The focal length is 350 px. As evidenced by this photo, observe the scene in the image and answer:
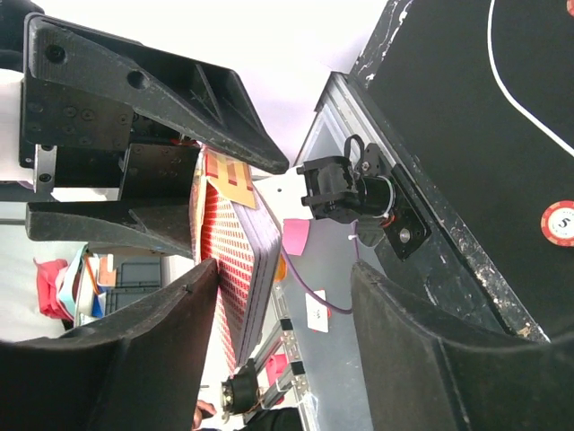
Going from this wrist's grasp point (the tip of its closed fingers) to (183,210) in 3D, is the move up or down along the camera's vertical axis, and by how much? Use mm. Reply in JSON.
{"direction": "up", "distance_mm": 25}

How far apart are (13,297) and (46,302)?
0.824 ft

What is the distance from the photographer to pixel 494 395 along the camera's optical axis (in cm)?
5.0

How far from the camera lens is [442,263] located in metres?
0.46

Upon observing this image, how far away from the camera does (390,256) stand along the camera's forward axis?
0.55 meters

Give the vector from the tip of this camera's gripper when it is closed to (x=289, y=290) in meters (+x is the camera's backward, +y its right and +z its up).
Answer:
(-0.752, 0.006, -0.162)

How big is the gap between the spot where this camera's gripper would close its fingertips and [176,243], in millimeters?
84

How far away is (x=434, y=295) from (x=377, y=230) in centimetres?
14.7

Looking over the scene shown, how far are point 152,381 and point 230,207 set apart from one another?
70 millimetres

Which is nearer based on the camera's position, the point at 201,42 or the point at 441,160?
the point at 441,160

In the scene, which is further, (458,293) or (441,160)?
(441,160)

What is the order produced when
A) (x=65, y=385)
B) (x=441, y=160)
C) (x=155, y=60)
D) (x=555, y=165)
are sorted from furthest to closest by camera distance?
(x=441, y=160), (x=555, y=165), (x=155, y=60), (x=65, y=385)

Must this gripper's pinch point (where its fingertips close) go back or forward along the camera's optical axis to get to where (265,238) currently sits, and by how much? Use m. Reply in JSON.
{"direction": "back", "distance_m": 0.029}

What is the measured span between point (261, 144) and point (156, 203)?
0.09 metres

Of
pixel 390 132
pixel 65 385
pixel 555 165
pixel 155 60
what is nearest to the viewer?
pixel 65 385

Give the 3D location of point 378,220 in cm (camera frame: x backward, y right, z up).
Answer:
(-55.8, 14.5, -0.2)

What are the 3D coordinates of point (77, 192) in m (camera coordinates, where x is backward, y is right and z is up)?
(-0.220, -0.132, 0.017)

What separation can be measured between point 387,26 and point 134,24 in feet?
1.34

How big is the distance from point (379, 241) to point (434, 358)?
0.53m

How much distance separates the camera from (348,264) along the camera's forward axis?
0.65 meters

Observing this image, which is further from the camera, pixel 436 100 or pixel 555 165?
pixel 436 100

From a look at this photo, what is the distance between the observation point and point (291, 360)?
83.6 cm

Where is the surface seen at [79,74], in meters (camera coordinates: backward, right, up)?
(-0.156, -0.094, 0.065)

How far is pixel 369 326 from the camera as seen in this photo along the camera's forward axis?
111 mm

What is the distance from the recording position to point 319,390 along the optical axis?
741 millimetres

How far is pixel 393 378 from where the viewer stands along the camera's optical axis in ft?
0.28

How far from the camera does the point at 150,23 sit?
56.5cm
